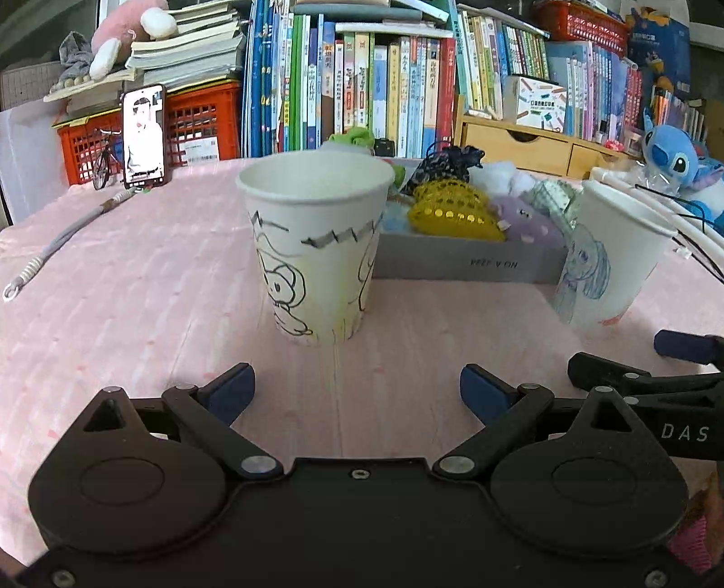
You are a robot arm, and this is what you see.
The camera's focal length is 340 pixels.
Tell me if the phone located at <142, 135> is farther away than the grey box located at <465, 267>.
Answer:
yes
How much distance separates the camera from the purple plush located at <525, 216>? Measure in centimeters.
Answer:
26.1
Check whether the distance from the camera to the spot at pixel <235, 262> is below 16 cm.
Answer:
no
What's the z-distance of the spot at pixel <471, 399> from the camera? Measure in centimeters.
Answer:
13.1
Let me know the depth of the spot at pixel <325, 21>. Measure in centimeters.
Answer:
42.9
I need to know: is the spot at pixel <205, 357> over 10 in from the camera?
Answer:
no
